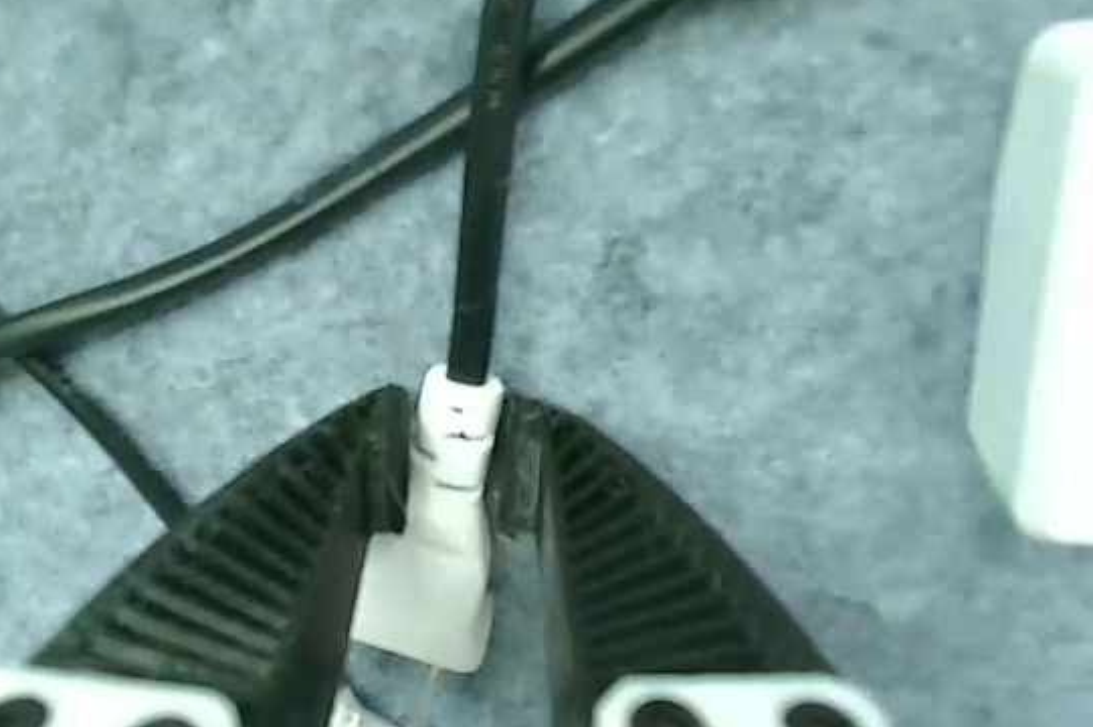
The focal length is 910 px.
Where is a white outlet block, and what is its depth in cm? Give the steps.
Location: (1043, 285)
Endpoints: (1030, 45), (1030, 534)
Apparent size = 534 - 45 = 489 px
Real size ≈ 5.4 cm
Distance = focal length * real size / apparent size = 910 * 5.4 / 489 = 10.0 cm
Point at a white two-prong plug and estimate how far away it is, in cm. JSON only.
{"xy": [431, 558], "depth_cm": 12.2}
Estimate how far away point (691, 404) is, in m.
0.116
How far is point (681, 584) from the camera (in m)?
0.088
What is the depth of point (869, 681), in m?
0.125
